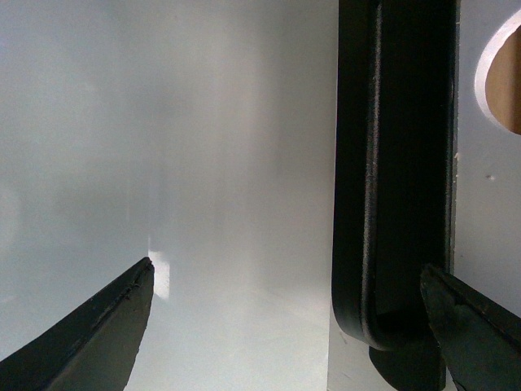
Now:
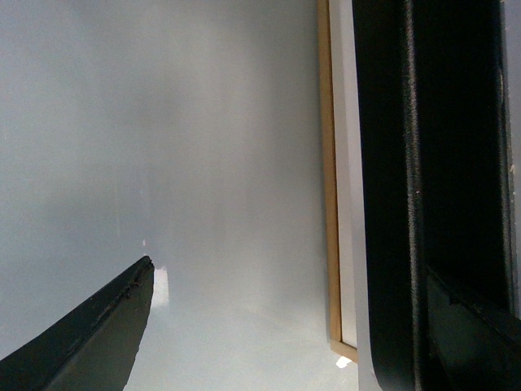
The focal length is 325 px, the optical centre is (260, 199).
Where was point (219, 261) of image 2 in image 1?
[258, 264]
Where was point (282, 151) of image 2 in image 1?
[316, 178]
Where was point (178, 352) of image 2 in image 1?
[218, 335]
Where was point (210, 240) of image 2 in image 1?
[253, 246]
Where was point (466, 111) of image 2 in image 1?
moved
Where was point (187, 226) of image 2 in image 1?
[237, 232]
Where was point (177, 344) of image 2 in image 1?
[219, 328]
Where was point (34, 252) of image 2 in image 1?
[127, 238]
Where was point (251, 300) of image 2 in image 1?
[280, 301]
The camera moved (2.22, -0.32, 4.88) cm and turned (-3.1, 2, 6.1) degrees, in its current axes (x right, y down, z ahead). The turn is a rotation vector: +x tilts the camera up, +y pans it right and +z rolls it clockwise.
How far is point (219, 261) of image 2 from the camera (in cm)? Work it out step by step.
Same point in image 1: (258, 264)
Lens distortion: small
Without the rotation = (258, 264) rotated by (3.1, -2, -6.1) degrees = (253, 246)
Disparity in x = 253 - 219 = 34 px
Pixels from centre = 253 - 260 = -7 px
Depth = (focal length · move right - pixels from centre · move ahead) / disparity = (325 · 2.22 - (-7) · 4.88) / 34 = (721.5 - (-34.16)) / 34 = 755.66 / 34 = 22.2 cm
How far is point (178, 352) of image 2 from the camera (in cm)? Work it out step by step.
Same point in image 1: (218, 335)
Lens distortion: small
Without the rotation = (218, 335) rotated by (3.1, -2, -6.1) degrees = (221, 320)
Disparity in x = 221 - 178 = 43 px
Pixels from centre = 221 - 260 = -39 px
Depth = (focal length · move right - pixels from centre · move ahead) / disparity = (325 · 2.22 - (-39) · 4.88) / 43 = (721.5 - (-190.32)) / 43 = 911.82 / 43 = 21.2 cm
